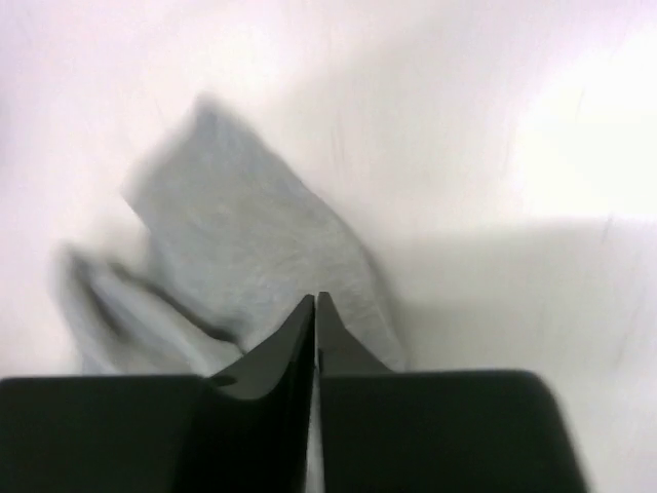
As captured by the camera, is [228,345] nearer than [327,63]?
No

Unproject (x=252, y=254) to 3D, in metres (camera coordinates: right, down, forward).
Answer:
(-0.042, 0.002, 0.218)

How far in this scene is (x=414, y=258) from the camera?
0.573 ft

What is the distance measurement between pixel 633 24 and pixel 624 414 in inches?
5.19

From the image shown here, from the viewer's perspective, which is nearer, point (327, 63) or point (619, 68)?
point (619, 68)

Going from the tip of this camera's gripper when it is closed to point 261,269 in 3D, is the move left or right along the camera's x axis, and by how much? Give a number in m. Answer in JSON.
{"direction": "left", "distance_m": 0.032}

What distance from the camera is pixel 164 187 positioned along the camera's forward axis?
0.829 feet

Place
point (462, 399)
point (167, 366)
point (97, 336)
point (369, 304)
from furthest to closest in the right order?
point (97, 336) > point (167, 366) > point (369, 304) > point (462, 399)

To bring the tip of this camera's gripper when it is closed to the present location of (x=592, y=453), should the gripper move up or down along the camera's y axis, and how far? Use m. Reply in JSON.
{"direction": "down", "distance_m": 0.056}

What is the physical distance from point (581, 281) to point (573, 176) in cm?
3.8

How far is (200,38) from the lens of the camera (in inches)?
8.96

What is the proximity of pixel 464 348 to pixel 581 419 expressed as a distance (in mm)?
47

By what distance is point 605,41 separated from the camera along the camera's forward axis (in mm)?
134

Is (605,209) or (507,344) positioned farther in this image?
(507,344)

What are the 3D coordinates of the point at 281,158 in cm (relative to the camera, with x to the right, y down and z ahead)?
(-2.5, -4.6, 20.6)

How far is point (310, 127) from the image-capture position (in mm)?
196

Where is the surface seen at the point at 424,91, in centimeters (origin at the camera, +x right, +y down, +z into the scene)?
(3.9, -6.5, 16.6)

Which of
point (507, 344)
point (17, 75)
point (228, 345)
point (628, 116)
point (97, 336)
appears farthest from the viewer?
point (17, 75)

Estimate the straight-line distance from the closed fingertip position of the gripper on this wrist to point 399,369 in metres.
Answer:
0.06

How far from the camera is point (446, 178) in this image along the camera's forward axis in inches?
6.49

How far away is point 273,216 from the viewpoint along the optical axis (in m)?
0.21

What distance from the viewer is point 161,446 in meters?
0.03

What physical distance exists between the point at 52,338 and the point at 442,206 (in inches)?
14.08

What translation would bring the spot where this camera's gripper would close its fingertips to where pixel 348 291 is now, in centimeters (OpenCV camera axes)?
(1.3, 0.0, 3.9)

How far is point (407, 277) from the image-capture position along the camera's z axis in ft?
0.58

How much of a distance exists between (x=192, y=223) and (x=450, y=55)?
0.541ft

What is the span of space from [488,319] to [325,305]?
73mm
